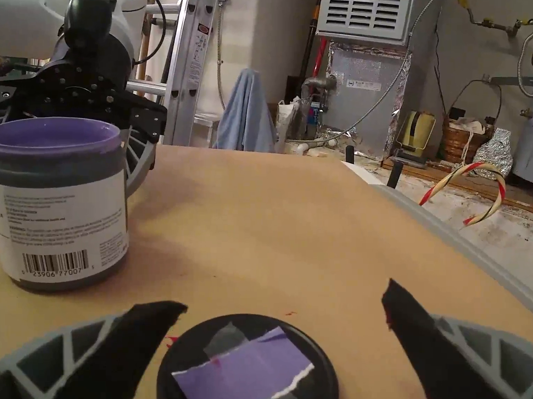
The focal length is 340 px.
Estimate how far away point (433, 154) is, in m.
1.479
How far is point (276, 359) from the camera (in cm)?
14.1
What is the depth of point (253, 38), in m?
1.413
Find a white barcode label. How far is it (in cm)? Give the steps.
Location: (75, 261)
Opposite edges: (24, 264), (88, 259)
Apparent size = sqrt((88 - 24)**2 + (264 - 259)**2) = 64 px
True size ~ 3.2 cm
Depth = focal length * true size / apparent size = 340 * 3.2 / 64 = 17.0 cm
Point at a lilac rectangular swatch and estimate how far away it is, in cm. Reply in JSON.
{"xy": [243, 379], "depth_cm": 13.0}
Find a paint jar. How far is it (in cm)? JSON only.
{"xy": [53, 172], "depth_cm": 14.4}
